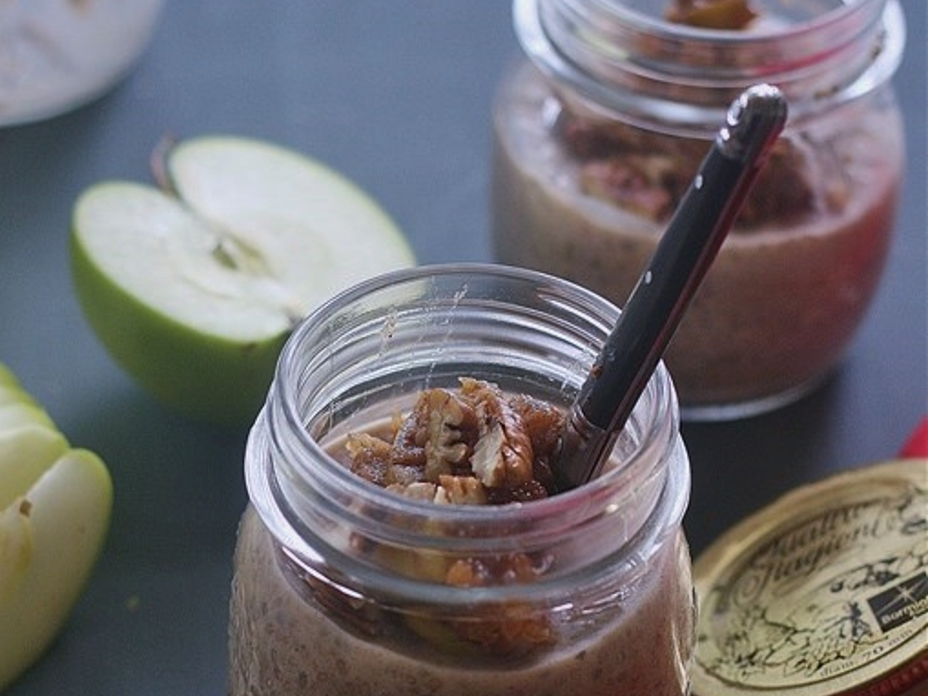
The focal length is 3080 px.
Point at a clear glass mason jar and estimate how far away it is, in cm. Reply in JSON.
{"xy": [438, 647], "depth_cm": 52.5}
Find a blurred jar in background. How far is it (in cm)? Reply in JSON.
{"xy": [668, 84], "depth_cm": 64.0}
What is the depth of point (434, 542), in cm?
51.7
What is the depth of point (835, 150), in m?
0.656
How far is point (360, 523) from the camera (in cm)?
52.2
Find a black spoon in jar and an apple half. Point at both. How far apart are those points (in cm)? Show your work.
Black spoon in jar: at (666, 286), depth ≈ 51.3 cm
Apple half: at (219, 265), depth ≈ 66.0 cm
Gap across the image ≈ 8.3 cm
Depth gap = 66.0 - 51.3 = 14.7 cm
Straight-line distance = sqrt(gap across the image^2 + depth gap^2) = sqrt(8.3^2 + 14.7^2) = 16.9 cm
